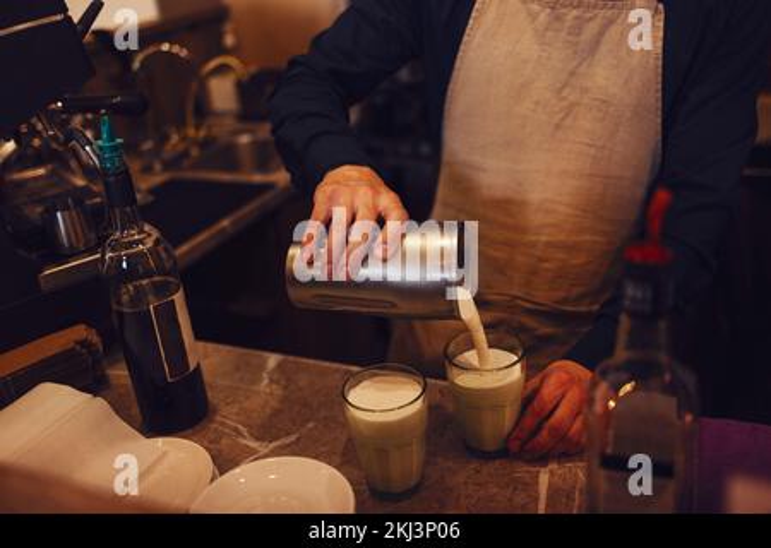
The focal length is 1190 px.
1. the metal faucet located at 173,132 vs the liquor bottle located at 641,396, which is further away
The metal faucet
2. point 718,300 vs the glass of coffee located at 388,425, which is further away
Point 718,300
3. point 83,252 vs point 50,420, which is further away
Point 83,252
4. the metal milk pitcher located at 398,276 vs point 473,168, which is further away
Point 473,168
